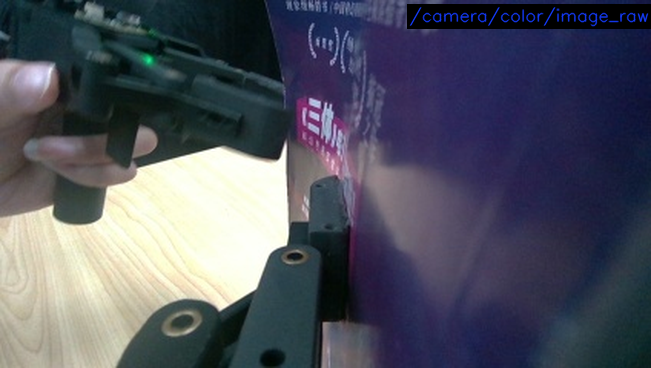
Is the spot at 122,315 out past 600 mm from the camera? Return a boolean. False
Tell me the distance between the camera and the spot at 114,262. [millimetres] 333
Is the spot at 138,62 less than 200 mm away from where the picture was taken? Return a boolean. True
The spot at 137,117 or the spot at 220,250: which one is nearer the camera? spot at 137,117
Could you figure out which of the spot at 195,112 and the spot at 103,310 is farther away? spot at 103,310
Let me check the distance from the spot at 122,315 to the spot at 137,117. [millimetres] 226
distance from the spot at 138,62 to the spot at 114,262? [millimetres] 281
